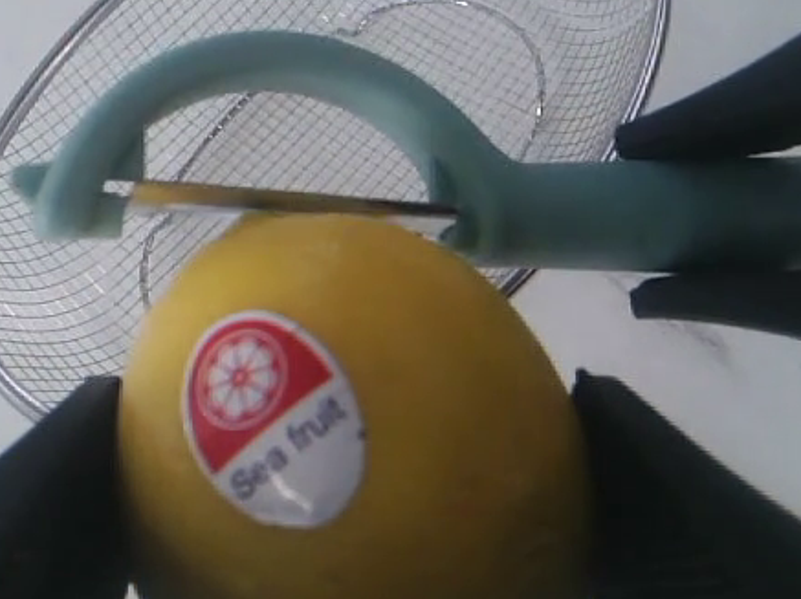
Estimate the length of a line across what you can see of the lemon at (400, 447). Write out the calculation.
Actual size ≈ 5.4 cm
Opposite edges: (120, 447), (583, 447)
Size in pixels = 583 - 120 = 463 px
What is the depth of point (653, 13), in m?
0.342
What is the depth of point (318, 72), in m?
0.127
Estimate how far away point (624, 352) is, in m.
0.330
